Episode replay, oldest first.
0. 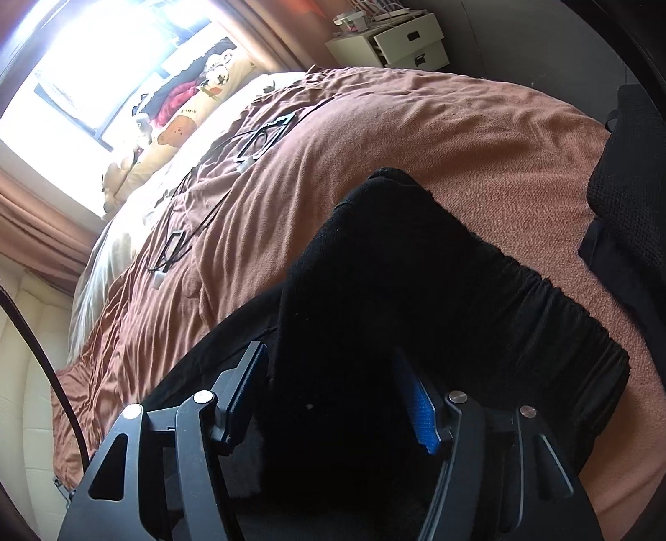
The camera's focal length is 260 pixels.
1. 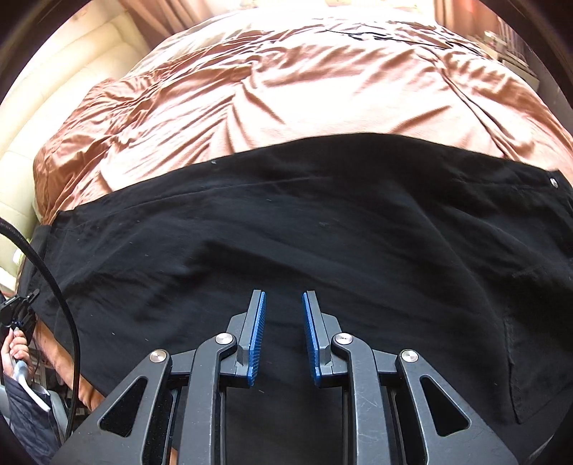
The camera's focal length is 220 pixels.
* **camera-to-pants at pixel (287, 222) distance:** 6.2 inches
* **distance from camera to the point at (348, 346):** 2.9 inches
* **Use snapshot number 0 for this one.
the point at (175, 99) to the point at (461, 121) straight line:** 61.3 inches
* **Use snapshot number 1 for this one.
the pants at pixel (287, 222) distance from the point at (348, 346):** 4.0 inches
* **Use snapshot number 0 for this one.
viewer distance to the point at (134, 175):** 42.6 inches
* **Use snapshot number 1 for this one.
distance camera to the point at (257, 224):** 6.3 inches
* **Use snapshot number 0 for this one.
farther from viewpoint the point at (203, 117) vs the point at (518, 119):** the point at (203, 117)
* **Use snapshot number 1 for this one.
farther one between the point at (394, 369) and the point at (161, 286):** the point at (161, 286)
